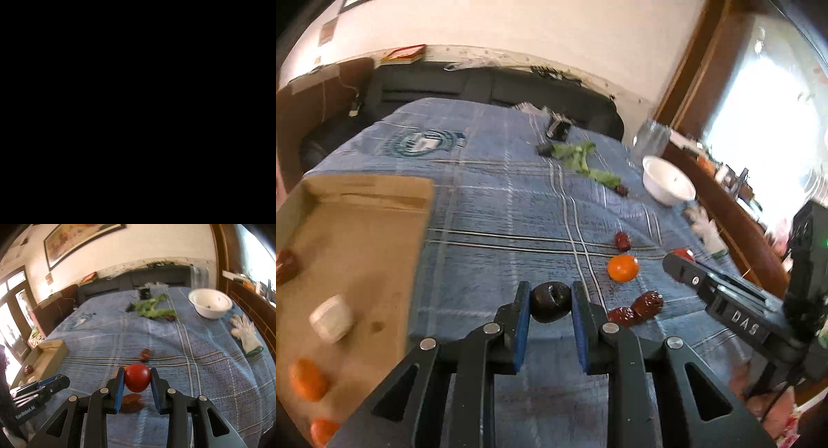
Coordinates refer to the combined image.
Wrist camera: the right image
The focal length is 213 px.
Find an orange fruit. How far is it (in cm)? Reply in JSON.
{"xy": [623, 268], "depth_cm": 20.9}
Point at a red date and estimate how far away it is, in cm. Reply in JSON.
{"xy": [622, 241], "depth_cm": 26.1}
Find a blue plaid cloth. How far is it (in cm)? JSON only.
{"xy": [497, 214], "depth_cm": 23.7}
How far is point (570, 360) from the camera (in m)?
0.15
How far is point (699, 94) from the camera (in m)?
0.80
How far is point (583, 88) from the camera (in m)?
1.14
